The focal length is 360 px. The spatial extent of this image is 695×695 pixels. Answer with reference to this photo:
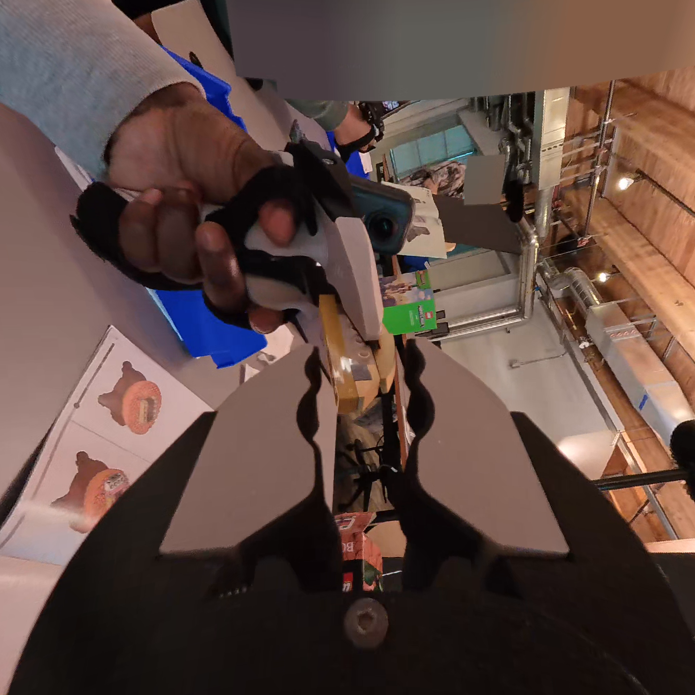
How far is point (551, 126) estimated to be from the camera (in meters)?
4.17

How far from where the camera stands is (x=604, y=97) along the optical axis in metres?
3.75

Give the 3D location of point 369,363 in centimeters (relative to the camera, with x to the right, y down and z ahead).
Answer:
(0.9, 0.7, 13.1)

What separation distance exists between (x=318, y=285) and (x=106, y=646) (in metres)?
0.16

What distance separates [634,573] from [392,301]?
92.4cm

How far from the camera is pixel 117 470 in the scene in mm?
320

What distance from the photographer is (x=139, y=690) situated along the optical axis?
0.04m

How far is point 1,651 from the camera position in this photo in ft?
0.72

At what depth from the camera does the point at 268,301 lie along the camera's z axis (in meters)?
0.18

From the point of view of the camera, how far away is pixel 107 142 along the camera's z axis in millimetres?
187

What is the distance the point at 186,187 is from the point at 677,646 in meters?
0.22

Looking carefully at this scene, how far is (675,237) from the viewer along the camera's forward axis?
3.47 m

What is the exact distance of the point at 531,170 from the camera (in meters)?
4.76

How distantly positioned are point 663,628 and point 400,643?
0.129 feet

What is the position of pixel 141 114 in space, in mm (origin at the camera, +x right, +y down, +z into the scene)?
(-96, -108, 186)

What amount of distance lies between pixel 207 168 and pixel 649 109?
4692 millimetres

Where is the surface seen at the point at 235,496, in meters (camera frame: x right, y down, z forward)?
(-0.022, 0.030, 0.070)

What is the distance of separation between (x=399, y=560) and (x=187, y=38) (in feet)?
2.48
